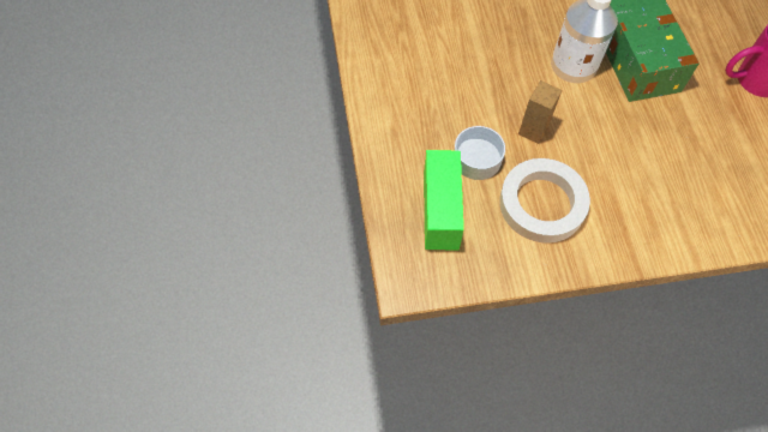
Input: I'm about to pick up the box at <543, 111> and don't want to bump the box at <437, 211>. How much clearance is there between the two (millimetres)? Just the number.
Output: 111
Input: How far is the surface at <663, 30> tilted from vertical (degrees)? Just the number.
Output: 90
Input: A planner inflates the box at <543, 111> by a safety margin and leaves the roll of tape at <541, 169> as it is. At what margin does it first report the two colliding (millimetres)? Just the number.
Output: 38
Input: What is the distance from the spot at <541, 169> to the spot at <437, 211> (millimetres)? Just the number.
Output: 172
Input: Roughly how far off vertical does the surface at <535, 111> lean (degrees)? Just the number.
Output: 0
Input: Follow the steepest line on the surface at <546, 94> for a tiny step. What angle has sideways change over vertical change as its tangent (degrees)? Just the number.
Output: 90
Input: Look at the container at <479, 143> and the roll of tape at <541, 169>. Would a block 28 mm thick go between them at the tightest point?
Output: No.
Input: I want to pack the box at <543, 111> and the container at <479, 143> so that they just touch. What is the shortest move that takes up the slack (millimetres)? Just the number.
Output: 39
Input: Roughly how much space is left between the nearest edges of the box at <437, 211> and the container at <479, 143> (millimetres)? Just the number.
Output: 5
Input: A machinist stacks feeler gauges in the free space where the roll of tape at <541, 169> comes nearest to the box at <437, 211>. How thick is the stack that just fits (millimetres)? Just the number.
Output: 57
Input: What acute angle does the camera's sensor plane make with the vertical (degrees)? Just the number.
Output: 63
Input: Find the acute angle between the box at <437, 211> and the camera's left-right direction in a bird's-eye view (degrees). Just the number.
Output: 89
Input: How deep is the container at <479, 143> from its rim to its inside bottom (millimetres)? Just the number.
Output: 29
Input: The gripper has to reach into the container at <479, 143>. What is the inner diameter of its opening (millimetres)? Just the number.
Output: 65
